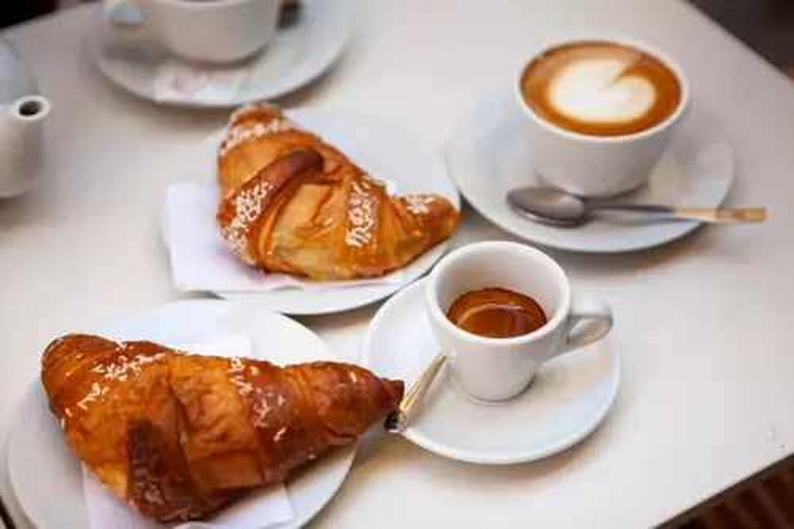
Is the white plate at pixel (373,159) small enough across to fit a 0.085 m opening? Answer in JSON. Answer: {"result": false}
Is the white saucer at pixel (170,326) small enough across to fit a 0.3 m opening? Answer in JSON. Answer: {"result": true}
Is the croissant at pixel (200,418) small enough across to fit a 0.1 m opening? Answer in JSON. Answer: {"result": true}
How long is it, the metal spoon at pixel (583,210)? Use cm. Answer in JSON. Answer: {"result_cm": 13.1}
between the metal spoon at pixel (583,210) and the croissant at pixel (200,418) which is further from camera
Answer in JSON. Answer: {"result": "metal spoon"}
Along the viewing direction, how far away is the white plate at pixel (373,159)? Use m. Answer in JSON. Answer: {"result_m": 0.883}
